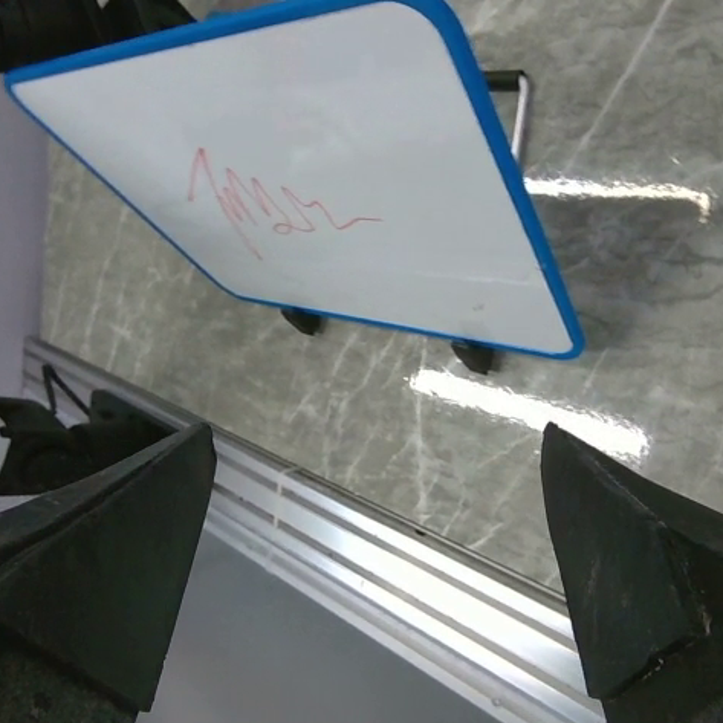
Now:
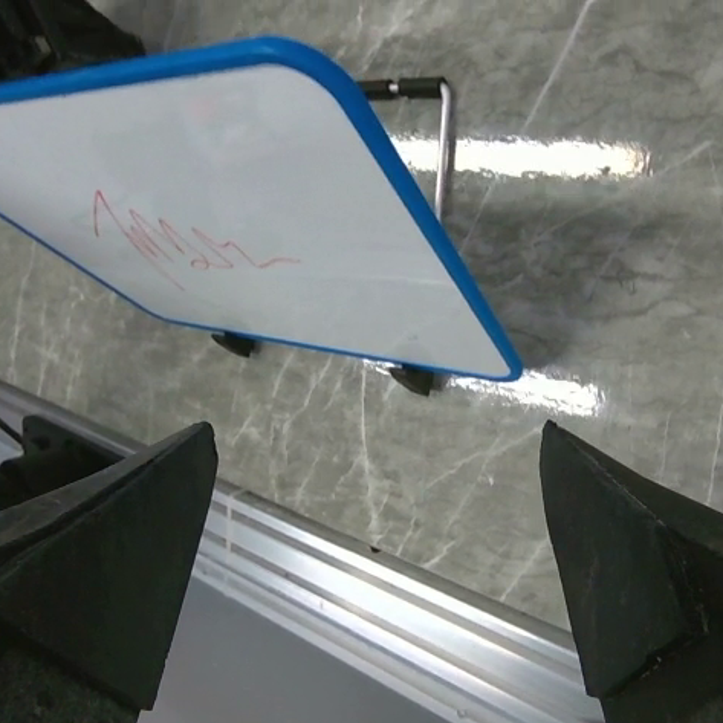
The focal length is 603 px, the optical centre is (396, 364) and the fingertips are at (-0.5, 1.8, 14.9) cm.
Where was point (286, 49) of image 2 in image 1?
out of view
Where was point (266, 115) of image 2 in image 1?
[373, 55]
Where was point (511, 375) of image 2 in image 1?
[572, 352]
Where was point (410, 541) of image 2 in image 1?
[457, 522]
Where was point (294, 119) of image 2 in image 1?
[398, 59]
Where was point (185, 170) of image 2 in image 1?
[288, 121]
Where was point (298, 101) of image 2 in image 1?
[405, 39]
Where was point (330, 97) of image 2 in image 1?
[436, 32]
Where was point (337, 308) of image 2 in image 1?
[407, 279]
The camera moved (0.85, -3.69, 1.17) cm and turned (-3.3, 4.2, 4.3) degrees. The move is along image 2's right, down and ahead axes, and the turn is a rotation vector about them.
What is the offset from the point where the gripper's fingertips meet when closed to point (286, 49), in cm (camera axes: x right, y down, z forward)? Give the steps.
In image 1: out of view, so can't triangulate
Estimated depth ≈ 14.8 cm
Right of the camera = (x - centre x) × depth / focal length = (286 - 396) × 14.8 / 603 = -2.7 cm
Down from the camera = (y - centre y) × depth / focal length = (49 - 364) × 14.8 / 603 = -7.7 cm
From the fingertips = (right, down, depth) - fingertips = (-2.7, -7.7, 14.8) - (-0.5, 1.8, 14.9) = (-2.2, -9.5, -0.1) cm
Between the fingers? no
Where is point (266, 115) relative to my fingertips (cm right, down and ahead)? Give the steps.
In image 1: (373, 55)
Lens distortion: small
Corrected for the turn = (373, 55) rotated by (3.3, -4.2, -4.3) degrees = (302, 12)
Shift in y = 12 - 115 = -103 px
Pixels from centre = 12 - 364 = -352 px
Depth = (focal length × move down - pixels from centre × move ahead) / shift = (603 × (-3.69) - (-352) × 1.17) / (-103) = (-2225.07 - (-411.84)) / (-103) = -1813.23 / (-103) = 17.6 cm
Right of the camera = (x - centre x) × depth / focal length = (266 - 396) × 17.6 / 603 = -3.8 cm
Down from the camera = (y - centre y) × depth / focal length = (115 - 364) × 17.6 / 603 = -7.3 cm
From the fingertips = (right, down, depth) - fingertips = (-3.8, -7.3, 17.6) - (-0.5, 1.8, 14.9) = (-3.3, -9.1, 2.7) cm
Between the fingers? no
